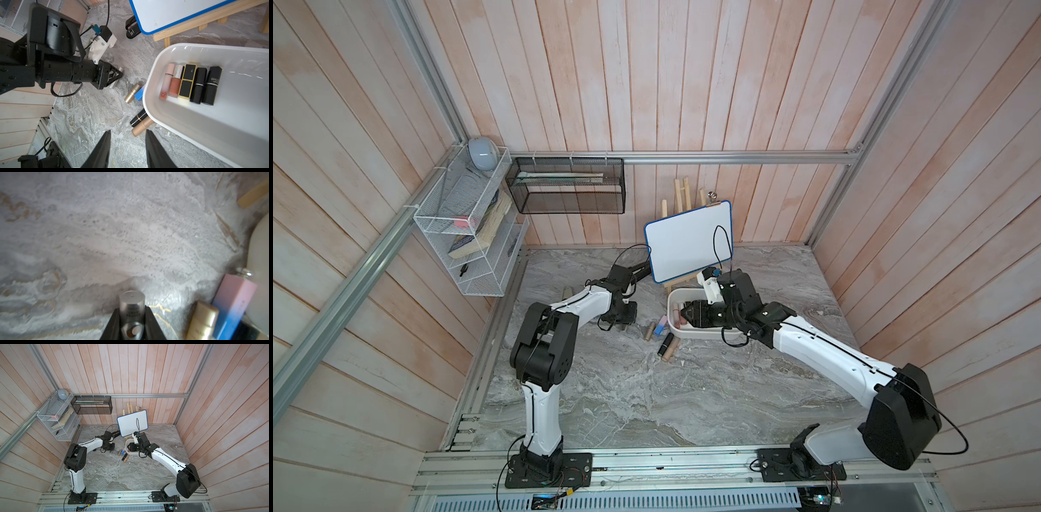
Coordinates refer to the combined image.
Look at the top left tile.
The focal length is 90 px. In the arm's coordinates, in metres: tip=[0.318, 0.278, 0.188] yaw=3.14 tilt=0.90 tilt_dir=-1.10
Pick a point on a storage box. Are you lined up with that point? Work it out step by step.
Storage box: pixel (239, 101)
Spot straight below the gripper: (160, 126)
Gap right in the picture ≈ 0.141 m
Gap up in the picture ≈ 0.043 m
Picture right, in the arm's axes = (cos(yaw), sin(yaw)) = (cos(3.14), sin(3.14)) = (-1.000, 0.002)
Picture up, in the arm's axes = (-sin(yaw), cos(yaw)) = (-0.002, -1.000)
Move = gap right * picture right + gap up * picture up = 0.141 * (-1.000, 0.002) + 0.043 * (-0.002, -1.000) = (-0.141, -0.043) m
Target = tip + move = (0.318, 0.278) + (-0.141, -0.043) = (0.177, 0.235) m
Distance to move = sqrt((-0.141)^2 + (-0.043)^2) = 0.147 m
Lined up (within 0.02 m)? 0.147 >= 0.02, so no
